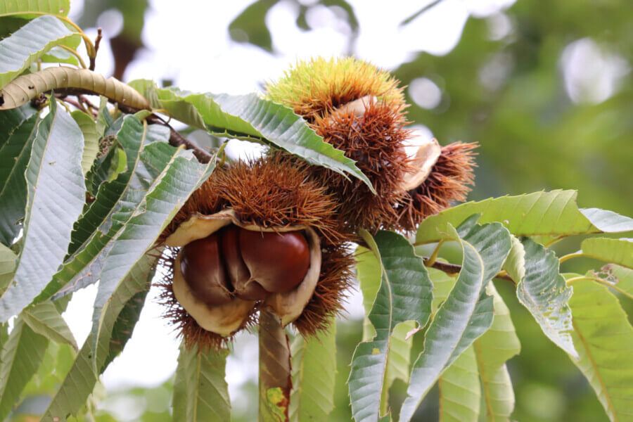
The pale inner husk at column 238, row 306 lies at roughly four hundred millimetres from the camera.
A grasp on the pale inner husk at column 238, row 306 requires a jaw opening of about fifty-six millimetres.
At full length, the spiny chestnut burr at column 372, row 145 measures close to eighty-eight millimetres.
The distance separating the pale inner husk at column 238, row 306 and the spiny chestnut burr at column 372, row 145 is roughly eighty-seven millimetres.
